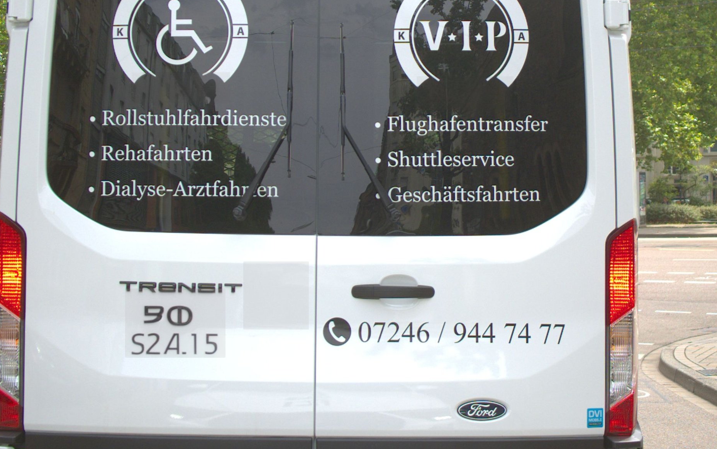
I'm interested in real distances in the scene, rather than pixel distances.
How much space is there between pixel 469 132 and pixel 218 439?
1140 millimetres

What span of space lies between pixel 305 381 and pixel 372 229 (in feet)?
1.54

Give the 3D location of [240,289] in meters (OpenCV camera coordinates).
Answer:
(-0.34, 0.18, 3.78)

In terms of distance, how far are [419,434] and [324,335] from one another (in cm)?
39

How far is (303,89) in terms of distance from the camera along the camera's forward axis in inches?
148

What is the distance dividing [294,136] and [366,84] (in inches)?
9.9

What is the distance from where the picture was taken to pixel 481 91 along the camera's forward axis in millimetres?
3935

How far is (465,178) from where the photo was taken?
3.77m

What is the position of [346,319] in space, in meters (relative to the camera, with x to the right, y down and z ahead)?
(-0.04, 0.27, 3.79)

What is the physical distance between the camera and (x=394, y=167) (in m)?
3.80

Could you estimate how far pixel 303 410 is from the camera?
3704mm

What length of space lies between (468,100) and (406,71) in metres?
0.20

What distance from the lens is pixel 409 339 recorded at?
3758 millimetres

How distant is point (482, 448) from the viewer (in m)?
3.76

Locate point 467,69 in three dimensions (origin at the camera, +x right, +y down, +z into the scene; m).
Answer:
(0.32, -0.45, 3.84)

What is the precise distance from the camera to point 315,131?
3720 millimetres

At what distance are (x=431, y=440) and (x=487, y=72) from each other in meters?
1.08

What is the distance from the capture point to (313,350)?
3782 millimetres
